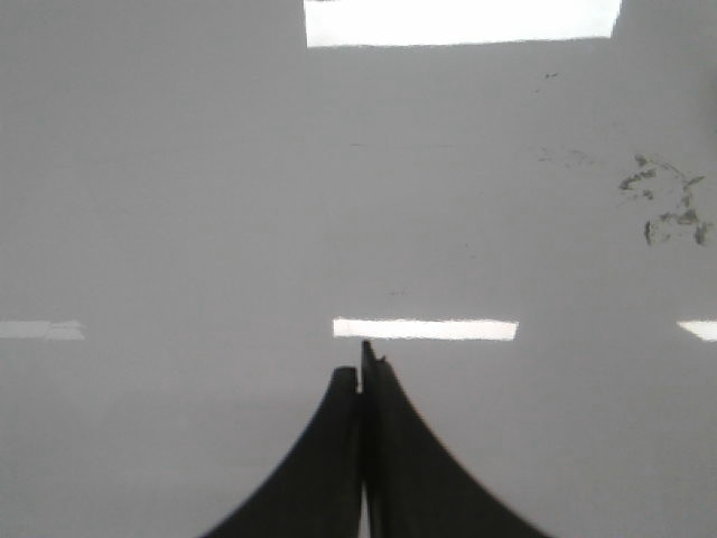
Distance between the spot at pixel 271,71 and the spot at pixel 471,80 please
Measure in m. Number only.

0.134

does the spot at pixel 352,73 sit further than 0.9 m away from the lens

No

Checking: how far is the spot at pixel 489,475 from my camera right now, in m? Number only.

0.321

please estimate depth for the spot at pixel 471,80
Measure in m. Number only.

0.368

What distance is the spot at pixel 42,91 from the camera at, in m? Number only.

0.382

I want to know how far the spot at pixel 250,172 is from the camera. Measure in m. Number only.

0.364

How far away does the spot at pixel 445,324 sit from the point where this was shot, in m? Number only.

0.339

